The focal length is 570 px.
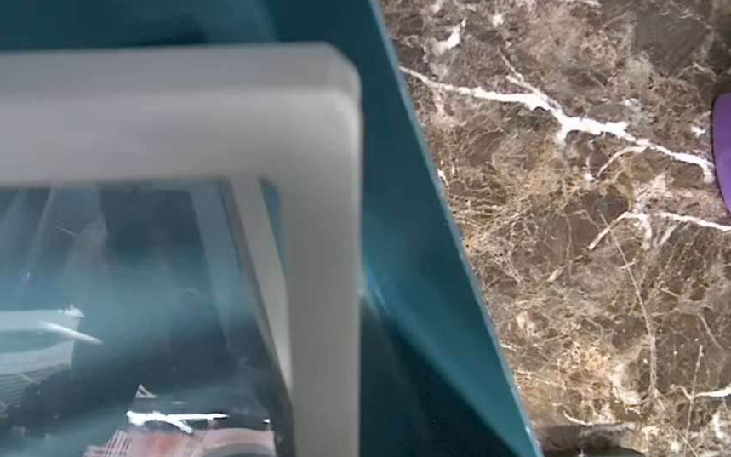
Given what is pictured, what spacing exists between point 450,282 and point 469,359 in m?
0.02

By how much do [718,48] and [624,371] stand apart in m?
0.24

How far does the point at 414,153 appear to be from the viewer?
0.397 ft

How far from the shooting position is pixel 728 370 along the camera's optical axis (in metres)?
0.43

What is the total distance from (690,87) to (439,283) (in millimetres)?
398

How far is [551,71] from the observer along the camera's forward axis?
40.1cm

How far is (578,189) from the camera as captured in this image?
399 mm

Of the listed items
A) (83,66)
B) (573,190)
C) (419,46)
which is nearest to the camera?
(83,66)

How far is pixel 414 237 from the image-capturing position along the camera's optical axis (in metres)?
0.13

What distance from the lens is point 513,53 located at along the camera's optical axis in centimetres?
39.1

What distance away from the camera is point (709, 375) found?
0.42 m

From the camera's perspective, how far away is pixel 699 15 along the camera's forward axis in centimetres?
45.4

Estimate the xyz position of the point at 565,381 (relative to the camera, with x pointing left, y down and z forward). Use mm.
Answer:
(-133, 97, 380)

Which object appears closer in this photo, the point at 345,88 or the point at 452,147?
the point at 345,88

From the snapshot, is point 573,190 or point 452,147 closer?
point 452,147

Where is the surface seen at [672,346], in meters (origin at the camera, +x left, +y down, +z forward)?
(-0.220, 0.081, 0.414)

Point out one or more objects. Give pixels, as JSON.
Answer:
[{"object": "grey box", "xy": [322, 314]}]

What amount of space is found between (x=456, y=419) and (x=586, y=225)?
0.908ft
